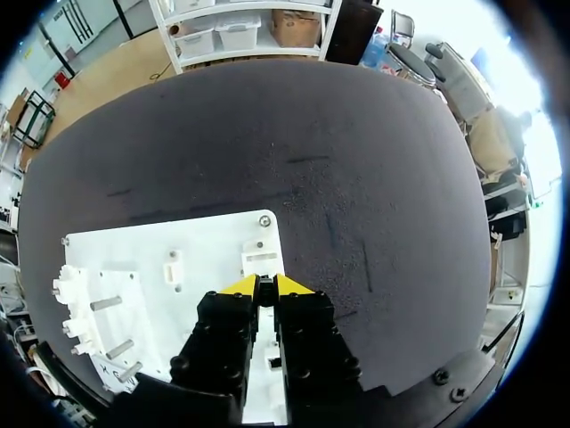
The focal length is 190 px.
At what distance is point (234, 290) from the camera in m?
0.082

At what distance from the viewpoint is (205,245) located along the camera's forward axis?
5.92 inches

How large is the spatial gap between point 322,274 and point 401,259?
9.5 centimetres

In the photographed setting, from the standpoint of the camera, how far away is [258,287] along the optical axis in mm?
94

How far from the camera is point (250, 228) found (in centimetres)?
15.5

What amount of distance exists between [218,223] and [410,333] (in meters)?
0.259

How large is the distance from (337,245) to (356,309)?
7.0cm

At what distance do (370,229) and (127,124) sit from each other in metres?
0.327

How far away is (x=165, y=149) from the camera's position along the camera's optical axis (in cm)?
17.5

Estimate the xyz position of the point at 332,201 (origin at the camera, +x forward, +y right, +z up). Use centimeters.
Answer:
(17.5, 5.5, 0.7)

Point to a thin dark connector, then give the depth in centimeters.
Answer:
[265, 292], 9.7 centimeters

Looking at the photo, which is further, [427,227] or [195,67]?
[195,67]

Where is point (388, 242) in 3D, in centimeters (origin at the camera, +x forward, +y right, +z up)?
(17.0, 12.0, -3.6)

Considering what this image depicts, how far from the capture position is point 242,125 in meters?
0.186

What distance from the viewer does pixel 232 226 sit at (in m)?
0.155

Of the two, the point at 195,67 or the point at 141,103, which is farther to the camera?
the point at 195,67

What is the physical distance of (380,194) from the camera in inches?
7.11

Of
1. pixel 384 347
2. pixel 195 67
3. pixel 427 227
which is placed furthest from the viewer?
pixel 195 67
